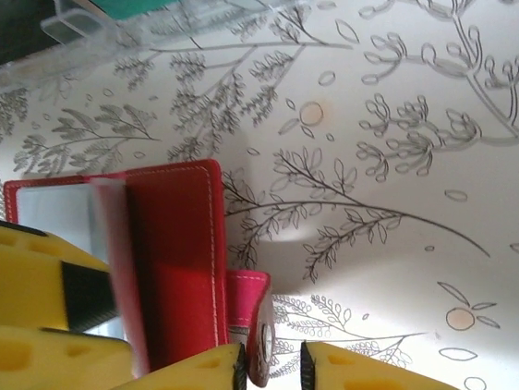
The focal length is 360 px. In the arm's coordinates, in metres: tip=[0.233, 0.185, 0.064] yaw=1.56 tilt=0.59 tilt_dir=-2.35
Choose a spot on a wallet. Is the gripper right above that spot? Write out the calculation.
Wallet: pixel (152, 221)
Going straight down, the gripper lands at: (330, 307)
Gap right in the picture ≈ -0.066 m
Gap up in the picture ≈ 0.034 m
Picture right, in the arm's axes = (cos(yaw), sin(yaw)) = (cos(1.56), sin(1.56)) = (0.011, 1.000)
Picture up, in the arm's axes = (-sin(yaw), cos(yaw)) = (-1.000, 0.011)
Move = gap right · picture right + gap up · picture up = -0.066 · (0.011, 1.000) + 0.034 · (-1.000, 0.011) = (-0.035, -0.066) m
Target = tip + move = (0.233, 0.185) + (-0.035, -0.066) = (0.198, 0.119) m
Distance to move = √((-0.035)² + (-0.066)²) = 0.075 m
Lined up (within 0.02 m)? 0.075 ≥ 0.02, so no
